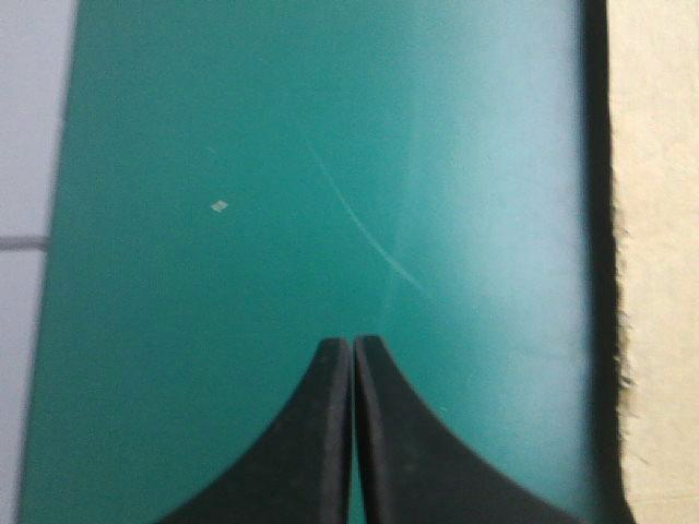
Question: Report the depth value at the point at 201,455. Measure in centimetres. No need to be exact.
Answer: Roughly 27cm.

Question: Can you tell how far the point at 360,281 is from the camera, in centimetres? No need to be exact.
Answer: The point at 360,281 sits about 26cm away.

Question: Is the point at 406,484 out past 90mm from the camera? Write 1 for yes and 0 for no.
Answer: 0

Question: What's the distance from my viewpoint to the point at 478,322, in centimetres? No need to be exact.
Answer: The point at 478,322 sits about 25cm away.

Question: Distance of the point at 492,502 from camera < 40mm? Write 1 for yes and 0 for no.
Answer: 0

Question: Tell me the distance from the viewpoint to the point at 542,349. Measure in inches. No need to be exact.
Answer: I'd say 10in.

